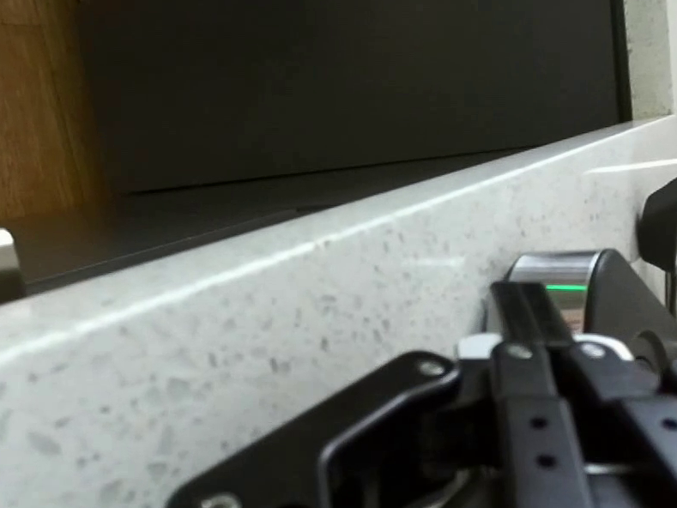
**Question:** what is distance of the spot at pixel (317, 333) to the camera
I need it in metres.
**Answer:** approximately 0.138 m

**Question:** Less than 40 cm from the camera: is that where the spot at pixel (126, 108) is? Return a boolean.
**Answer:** false

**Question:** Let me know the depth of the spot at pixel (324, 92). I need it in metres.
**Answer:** approximately 0.724 m

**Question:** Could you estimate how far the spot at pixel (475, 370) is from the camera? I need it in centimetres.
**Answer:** approximately 12.8 cm

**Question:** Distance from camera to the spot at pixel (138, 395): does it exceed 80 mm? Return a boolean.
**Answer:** true

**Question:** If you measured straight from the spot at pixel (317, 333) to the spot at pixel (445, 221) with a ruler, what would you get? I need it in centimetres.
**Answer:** approximately 6.4 cm

